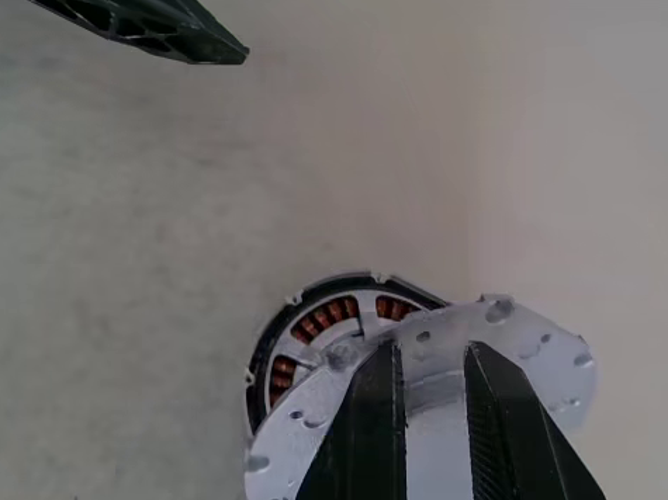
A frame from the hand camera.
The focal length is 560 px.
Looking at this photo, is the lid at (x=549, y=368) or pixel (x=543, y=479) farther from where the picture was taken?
The lid at (x=549, y=368)
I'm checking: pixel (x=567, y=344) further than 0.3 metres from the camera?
No
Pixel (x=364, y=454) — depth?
0.070 metres
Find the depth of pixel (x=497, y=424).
0.074 metres
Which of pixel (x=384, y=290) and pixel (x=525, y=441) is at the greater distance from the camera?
Pixel (x=384, y=290)
